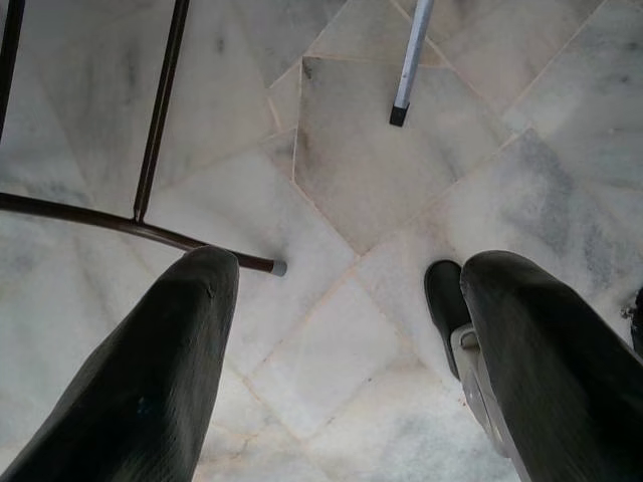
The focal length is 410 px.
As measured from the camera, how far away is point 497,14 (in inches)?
24.63

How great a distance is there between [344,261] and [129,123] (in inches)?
17.63

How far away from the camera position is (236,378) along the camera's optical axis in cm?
68.5

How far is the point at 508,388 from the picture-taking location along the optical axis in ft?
0.265

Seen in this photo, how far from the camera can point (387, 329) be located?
64.7cm

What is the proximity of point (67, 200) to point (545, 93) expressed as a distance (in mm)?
826

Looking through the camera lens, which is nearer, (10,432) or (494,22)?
(494,22)

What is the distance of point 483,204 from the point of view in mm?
628

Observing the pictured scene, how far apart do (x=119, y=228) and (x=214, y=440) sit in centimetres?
39.9

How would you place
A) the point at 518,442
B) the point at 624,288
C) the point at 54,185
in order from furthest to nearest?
the point at 54,185
the point at 624,288
the point at 518,442

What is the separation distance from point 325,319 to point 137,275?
0.341 meters

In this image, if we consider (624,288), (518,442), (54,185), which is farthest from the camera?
(54,185)

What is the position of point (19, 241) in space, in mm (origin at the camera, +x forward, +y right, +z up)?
(745, -568, -1)

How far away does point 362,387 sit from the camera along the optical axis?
25.77 inches

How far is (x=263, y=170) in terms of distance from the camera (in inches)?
26.48

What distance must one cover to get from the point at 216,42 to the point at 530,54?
0.510 meters

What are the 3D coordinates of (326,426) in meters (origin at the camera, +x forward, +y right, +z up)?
(0.665, 0.001, -0.306)

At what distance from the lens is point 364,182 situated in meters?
0.651

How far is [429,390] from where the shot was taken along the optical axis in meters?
0.640

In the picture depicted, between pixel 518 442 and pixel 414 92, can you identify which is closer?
pixel 518 442

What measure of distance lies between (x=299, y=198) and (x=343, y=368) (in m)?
0.286

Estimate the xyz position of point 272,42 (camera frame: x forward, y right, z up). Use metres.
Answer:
(0.672, -0.088, 0.331)
